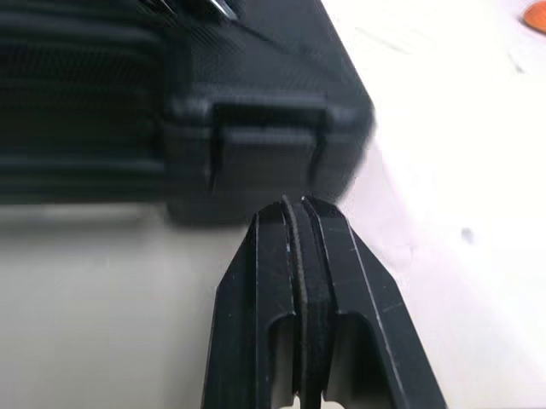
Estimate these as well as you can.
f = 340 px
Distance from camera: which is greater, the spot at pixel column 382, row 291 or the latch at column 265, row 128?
latch at column 265, row 128
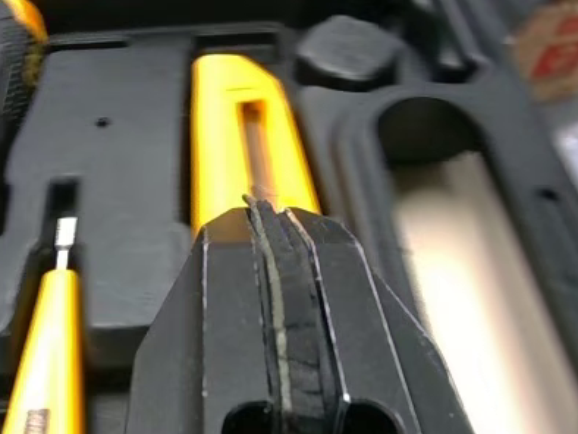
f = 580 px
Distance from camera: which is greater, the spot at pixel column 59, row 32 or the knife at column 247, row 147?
spot at pixel column 59, row 32
